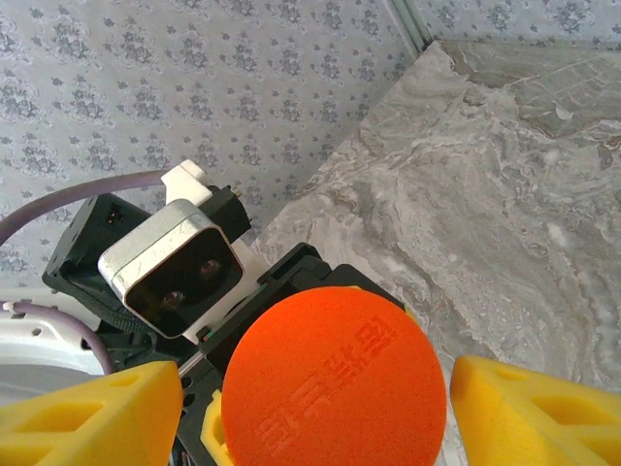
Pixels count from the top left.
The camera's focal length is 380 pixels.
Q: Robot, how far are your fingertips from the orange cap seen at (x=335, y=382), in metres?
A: ~0.015 metres
